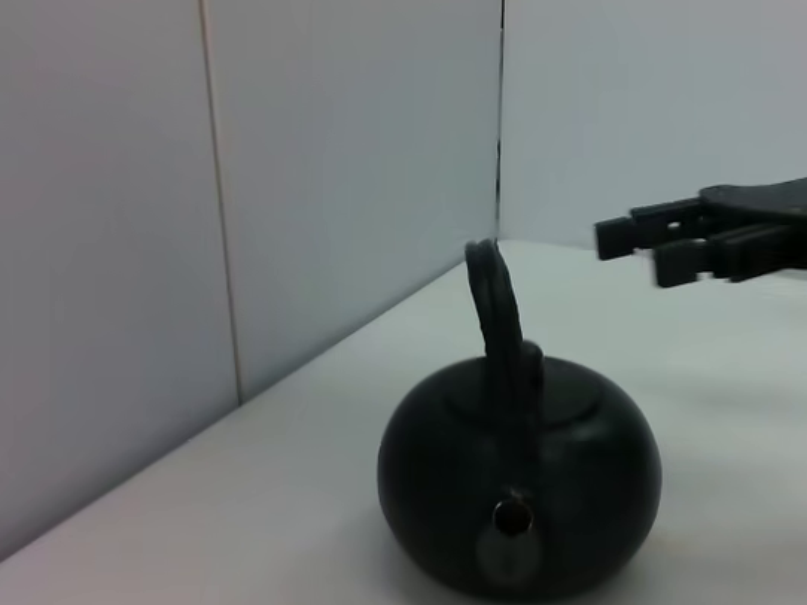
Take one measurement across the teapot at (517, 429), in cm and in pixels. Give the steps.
Physical size ≈ 11.5 cm
Endpoints: (395, 536), (588, 368)
Size in pixels = √((588 − 395)² + (536 − 368)²) = 256 px
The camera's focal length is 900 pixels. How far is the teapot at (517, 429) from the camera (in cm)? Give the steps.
Depth = focal length × physical size ÷ size in pixels = 900 × 11.5 ÷ 256 = 40.4 cm
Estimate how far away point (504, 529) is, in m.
0.371
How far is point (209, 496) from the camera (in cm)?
49.0
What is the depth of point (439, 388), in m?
0.404
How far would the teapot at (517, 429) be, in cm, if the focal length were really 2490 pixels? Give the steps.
Depth = focal length × physical size ÷ size in pixels = 2490 × 11.5 ÷ 256 = 111.9 cm
